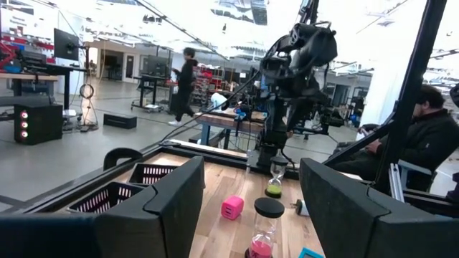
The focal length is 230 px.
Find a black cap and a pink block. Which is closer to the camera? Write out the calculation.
Black cap: pixel (270, 208), depth ≈ 34.2 cm
Pink block: pixel (233, 203), depth ≈ 47.4 cm
Depths: 34.2 < 47.4
Closer: black cap
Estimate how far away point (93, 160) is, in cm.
254.8
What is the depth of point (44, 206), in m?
0.407
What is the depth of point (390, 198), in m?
0.067
